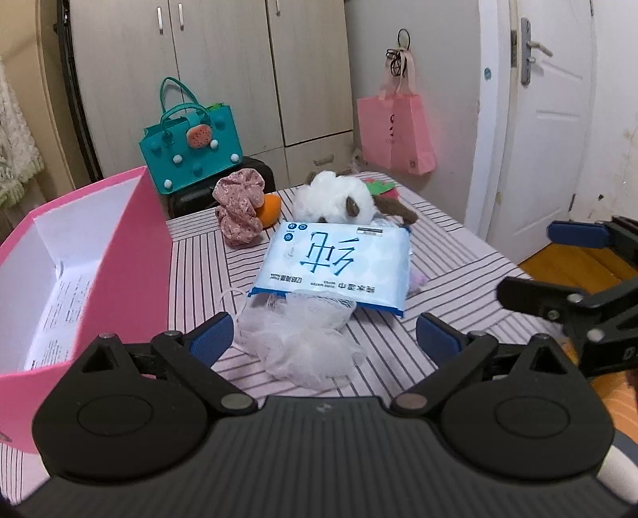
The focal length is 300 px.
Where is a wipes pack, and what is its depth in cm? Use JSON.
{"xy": [335, 267], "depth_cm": 23.3}
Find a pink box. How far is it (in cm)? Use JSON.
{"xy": [80, 255], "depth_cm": 31.6}
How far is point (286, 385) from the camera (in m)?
0.198
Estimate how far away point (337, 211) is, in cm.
27.6
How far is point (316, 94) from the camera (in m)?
1.116
